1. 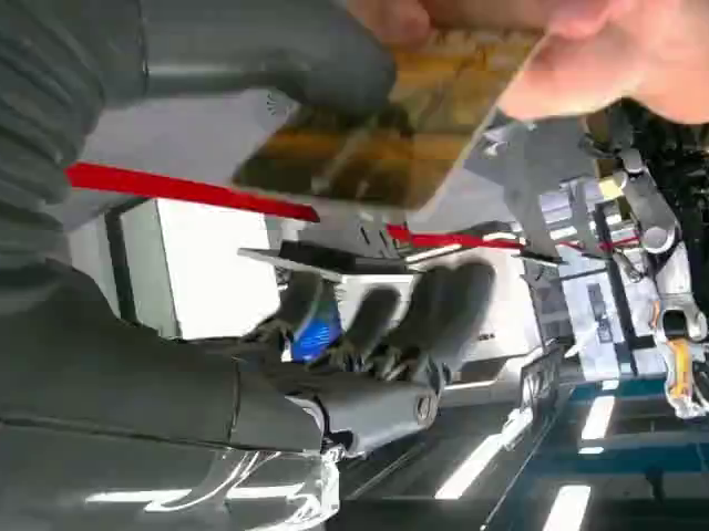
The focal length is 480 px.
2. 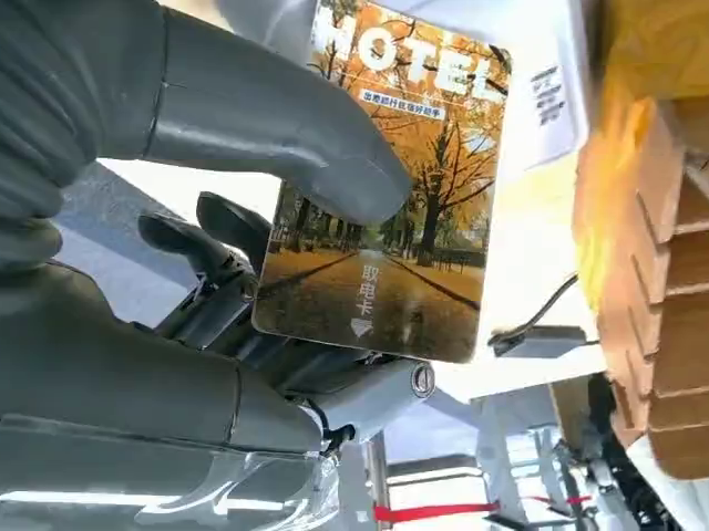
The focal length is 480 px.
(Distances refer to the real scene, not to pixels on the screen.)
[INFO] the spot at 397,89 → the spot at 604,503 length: 1.90 metres
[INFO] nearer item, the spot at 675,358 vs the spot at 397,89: the spot at 397,89
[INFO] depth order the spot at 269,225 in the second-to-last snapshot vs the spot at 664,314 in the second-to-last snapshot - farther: the spot at 269,225 in the second-to-last snapshot
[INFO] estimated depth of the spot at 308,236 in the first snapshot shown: 1.25 metres
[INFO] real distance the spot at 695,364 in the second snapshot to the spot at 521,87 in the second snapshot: 0.13 metres
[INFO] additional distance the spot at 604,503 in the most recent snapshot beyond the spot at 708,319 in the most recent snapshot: 1.39 metres
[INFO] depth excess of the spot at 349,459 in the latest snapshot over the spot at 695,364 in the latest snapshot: 1.22 metres
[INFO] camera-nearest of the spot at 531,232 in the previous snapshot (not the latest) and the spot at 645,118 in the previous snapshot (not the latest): the spot at 645,118 in the previous snapshot (not the latest)
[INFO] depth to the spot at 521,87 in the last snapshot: 0.15 metres
